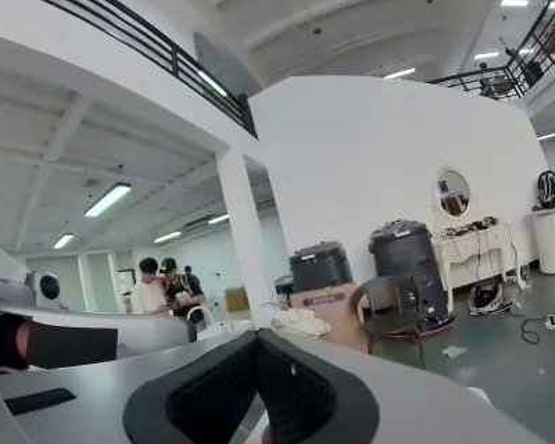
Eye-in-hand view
farther from camera (point 333,201 vs point 246,200) ... Point 333,201
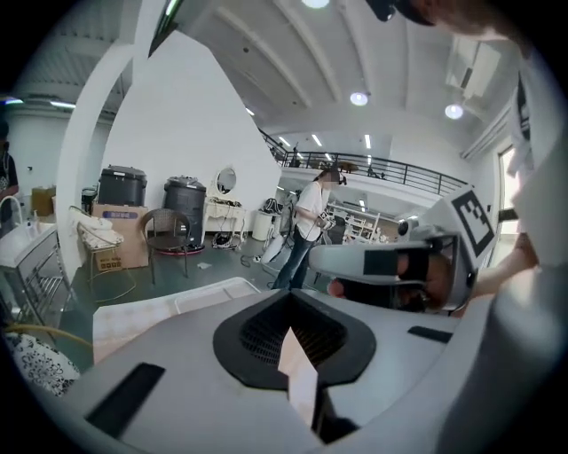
farther from camera (point 185,140 vs point 257,189) ... Point 257,189
